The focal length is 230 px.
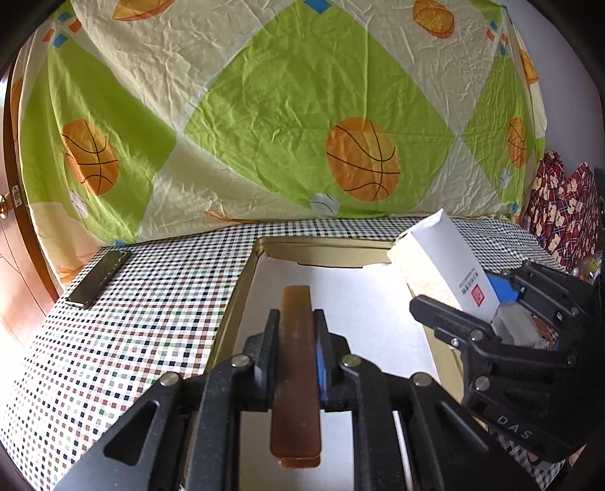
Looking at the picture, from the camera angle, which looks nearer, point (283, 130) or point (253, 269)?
point (253, 269)

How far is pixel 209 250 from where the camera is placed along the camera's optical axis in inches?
14.81

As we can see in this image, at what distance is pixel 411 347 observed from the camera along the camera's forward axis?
200 millimetres

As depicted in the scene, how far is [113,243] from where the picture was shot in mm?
373

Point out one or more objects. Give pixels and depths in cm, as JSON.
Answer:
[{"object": "flat brown comb", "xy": [295, 363], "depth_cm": 8.3}, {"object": "shallow gold-rimmed tray", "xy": [241, 287], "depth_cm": 23.6}, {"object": "dark phone", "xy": [98, 278], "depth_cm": 29.2}, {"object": "basketball-print sheet", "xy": [303, 113], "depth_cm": 31.7}, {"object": "checked cloth", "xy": [151, 294], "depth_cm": 27.6}]

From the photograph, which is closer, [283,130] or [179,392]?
[179,392]

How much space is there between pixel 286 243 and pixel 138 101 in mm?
357

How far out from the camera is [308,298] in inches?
4.92

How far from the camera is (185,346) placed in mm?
210

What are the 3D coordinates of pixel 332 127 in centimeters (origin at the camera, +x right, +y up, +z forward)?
(6.2, 21.6, 33.6)

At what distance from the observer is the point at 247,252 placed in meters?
0.368

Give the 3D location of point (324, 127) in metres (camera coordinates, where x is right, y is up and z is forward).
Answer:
(0.047, 0.214, 0.335)

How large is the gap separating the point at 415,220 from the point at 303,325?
473mm

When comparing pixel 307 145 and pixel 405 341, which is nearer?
pixel 405 341

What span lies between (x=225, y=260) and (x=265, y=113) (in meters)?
0.242

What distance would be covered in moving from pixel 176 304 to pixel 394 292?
276 millimetres

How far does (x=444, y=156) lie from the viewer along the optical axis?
15.27 inches

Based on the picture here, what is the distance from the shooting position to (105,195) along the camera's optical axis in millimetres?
308
